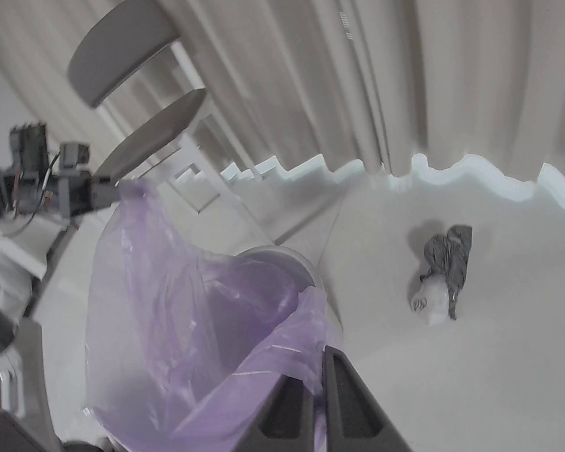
distance from camera to the spot at pixel 319,39?

Roughly 49.5 cm from the viewpoint.

Let me know the depth of the spot at pixel 444,345.

I'd estimate 35.2 cm.

What's the z-distance of the spot at pixel 474,214 from the camera?

Roughly 47.6 cm.

